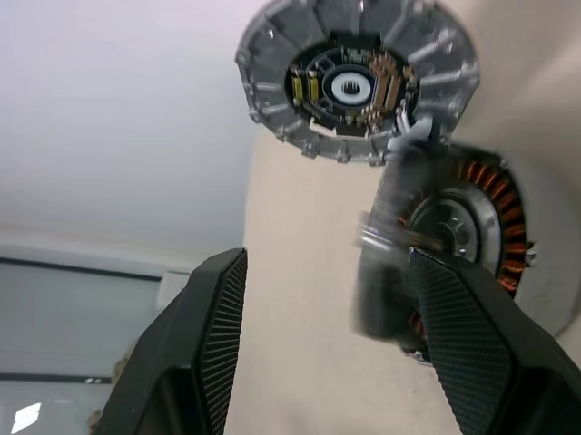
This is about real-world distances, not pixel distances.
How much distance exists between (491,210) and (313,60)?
0.280 ft

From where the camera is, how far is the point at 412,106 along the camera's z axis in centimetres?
14.7

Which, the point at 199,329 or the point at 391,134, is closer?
the point at 199,329

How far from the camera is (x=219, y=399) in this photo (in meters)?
0.07

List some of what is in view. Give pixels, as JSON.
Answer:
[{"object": "spoked rotor", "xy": [387, 262]}]

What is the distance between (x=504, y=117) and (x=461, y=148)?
46 mm

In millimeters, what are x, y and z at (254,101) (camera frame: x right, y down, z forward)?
(-14, -53, 161)

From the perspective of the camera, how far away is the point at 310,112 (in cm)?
16.6

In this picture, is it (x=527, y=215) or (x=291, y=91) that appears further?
(x=291, y=91)

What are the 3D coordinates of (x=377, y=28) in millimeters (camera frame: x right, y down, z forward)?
(30, -64, 119)

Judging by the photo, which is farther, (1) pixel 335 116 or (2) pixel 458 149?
(1) pixel 335 116

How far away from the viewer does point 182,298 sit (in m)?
0.07

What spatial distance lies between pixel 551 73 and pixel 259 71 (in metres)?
0.12

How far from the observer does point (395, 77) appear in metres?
0.14

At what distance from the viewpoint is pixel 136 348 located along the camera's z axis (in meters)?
0.06

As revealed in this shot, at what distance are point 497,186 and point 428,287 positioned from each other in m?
0.05

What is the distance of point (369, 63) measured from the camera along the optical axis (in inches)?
5.36

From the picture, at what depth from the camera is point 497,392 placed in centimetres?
6.3
